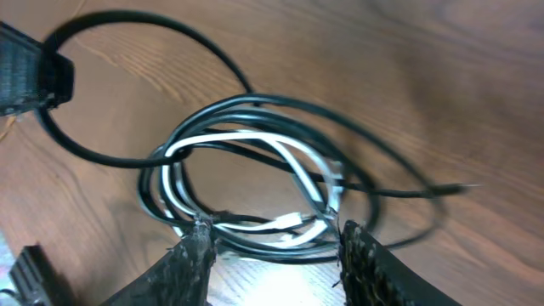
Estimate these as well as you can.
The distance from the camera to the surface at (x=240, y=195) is 37 cm.
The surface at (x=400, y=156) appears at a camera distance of 30 cm.
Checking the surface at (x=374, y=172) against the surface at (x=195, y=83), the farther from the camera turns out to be the surface at (x=195, y=83).
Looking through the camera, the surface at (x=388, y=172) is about 30 cm away.
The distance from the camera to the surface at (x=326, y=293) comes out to 30 cm.
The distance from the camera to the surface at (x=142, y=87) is 52 cm.
